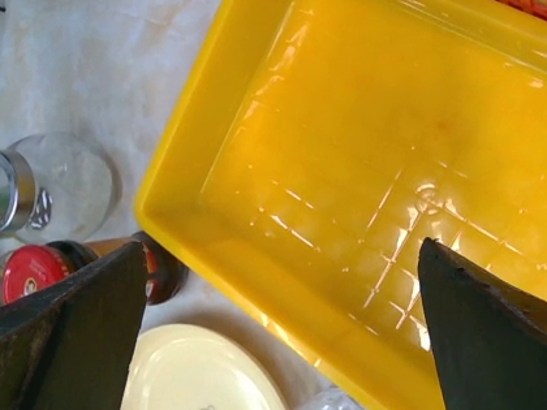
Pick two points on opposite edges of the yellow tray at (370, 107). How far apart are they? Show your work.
Real span ≈ 24.6 cm
Opposite edges: (372, 409), (529, 16)
Span in pixels = √((529 - 372)² + (409 - 16)²) = 423 px
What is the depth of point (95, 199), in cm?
45.7
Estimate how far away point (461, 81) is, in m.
0.346
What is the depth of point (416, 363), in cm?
35.9
